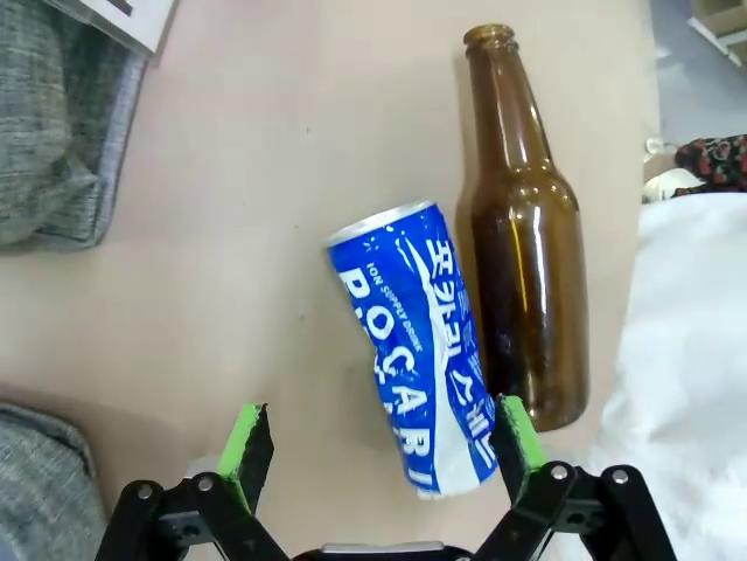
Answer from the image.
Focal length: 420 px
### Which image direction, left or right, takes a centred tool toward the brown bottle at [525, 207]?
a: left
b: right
b

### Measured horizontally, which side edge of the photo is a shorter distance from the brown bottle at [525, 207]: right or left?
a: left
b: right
b

